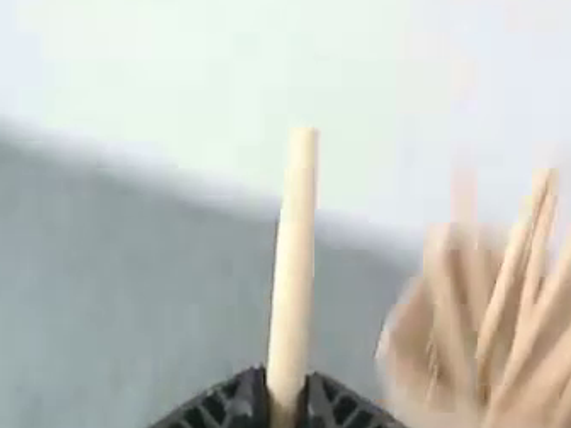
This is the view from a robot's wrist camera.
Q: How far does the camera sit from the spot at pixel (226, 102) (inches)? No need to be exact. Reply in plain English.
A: 22in from the camera.
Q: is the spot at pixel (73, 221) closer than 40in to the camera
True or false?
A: True
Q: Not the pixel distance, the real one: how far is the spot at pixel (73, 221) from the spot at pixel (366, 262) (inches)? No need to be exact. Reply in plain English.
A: That's roughly 8in.
